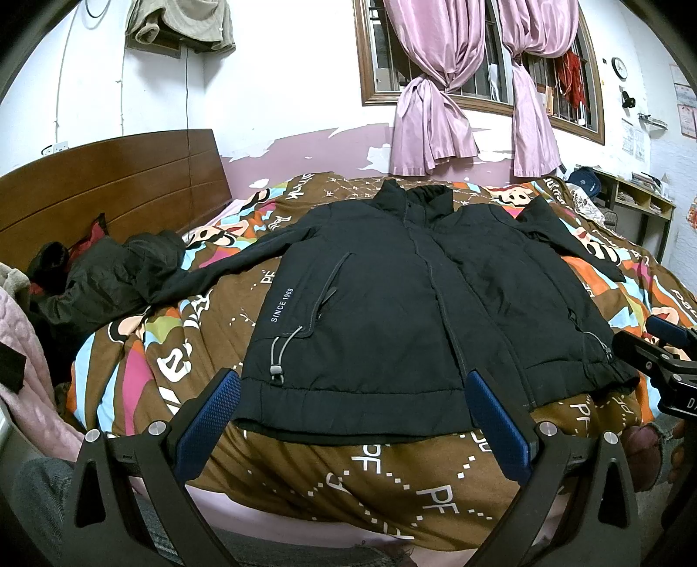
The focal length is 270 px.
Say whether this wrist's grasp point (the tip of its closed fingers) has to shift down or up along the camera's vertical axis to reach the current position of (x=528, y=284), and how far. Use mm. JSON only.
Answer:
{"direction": "up", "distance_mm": 46}

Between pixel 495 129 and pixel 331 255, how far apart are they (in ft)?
4.809

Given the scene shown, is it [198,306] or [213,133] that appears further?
[213,133]

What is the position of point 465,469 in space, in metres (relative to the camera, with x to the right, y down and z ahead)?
(0.075, 0.113, 0.134)

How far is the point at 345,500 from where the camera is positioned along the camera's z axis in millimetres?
138

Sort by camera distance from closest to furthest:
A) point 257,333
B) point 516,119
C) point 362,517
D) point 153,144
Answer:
point 362,517
point 257,333
point 153,144
point 516,119

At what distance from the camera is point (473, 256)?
36.1cm

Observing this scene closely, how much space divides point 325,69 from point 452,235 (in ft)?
4.172

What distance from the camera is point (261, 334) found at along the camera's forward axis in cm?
21.4

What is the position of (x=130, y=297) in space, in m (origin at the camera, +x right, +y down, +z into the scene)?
(-0.379, 0.006, 0.348)

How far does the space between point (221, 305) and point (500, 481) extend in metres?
0.385

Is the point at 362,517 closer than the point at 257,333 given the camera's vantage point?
Yes

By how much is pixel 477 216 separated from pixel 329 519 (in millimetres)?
582

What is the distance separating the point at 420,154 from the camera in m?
1.193

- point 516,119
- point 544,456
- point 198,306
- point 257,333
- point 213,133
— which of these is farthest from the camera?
point 213,133

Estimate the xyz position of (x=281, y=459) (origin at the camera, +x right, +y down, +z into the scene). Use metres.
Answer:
(-0.047, 0.113, 0.154)

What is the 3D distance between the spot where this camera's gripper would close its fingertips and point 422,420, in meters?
0.074

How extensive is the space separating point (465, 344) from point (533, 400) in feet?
0.251

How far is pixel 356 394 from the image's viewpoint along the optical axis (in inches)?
6.91

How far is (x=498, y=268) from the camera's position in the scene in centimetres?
29.2

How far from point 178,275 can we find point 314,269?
32.3cm

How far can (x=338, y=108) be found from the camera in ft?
3.847

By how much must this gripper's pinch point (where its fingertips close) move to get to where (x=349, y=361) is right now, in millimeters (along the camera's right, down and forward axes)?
(0, 15, 63)

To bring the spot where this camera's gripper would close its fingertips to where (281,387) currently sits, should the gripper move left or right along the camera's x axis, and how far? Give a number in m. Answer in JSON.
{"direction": "left", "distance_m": 0.049}

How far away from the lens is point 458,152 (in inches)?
46.42

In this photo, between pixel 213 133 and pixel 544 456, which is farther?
pixel 213 133

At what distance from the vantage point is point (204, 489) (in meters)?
0.142
